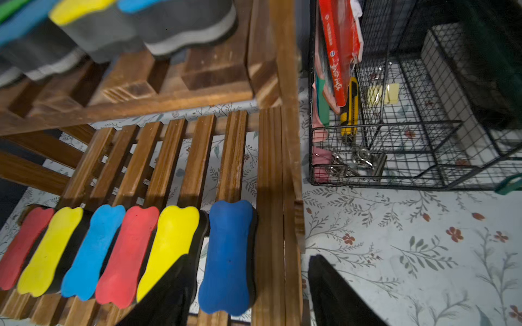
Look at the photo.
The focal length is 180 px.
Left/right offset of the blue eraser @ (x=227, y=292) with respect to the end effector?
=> left 2cm
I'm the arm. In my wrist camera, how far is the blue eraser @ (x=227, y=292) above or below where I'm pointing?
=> down 5cm
